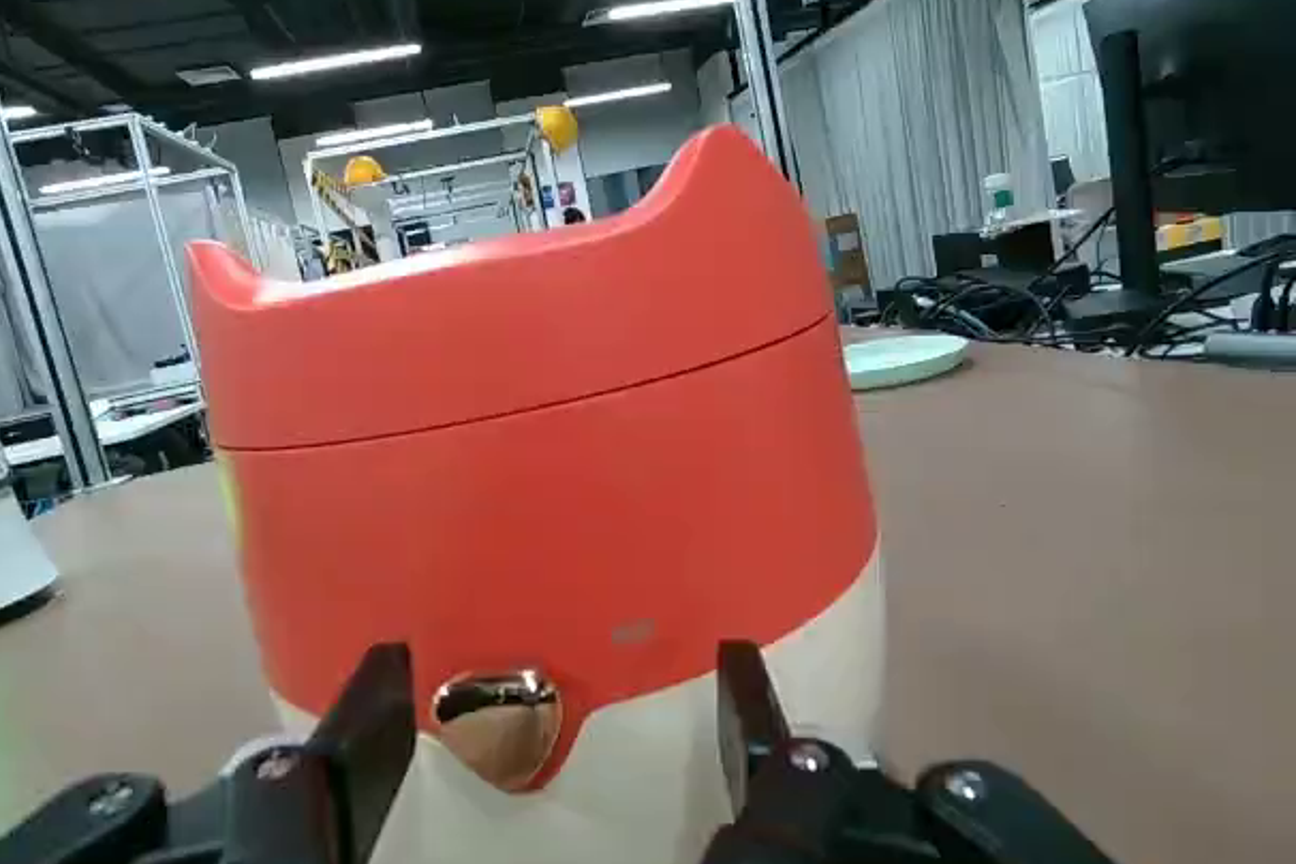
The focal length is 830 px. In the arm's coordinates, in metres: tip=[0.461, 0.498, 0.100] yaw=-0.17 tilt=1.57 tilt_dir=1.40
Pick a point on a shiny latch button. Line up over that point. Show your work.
Shiny latch button: pixel (495, 715)
Spot straight below the gripper: below the image
Gap right in the image ~ -0.017 m
Gap up in the image ~ 0.003 m
Image right, in the arm's axes = (cos(yaw), sin(yaw)) = (cos(-0.17), sin(-0.17)) = (0.986, -0.169)
Image up, in the arm's axes = (-sin(yaw), cos(yaw)) = (0.169, 0.986)
Move = gap right * image right + gap up * image up = -0.017 * (0.986, -0.169) + 0.003 * (0.169, 0.986) = (-0.016, 0.006) m
Target = tip + move = (0.461, 0.498) + (-0.016, 0.006) = (0.445, 0.504) m
Distance to move = sqrt((-0.016)**2 + 0.006**2) = 0.017 m
Already lined up (within 0.02 m)? 0.017 < 0.02, so yes
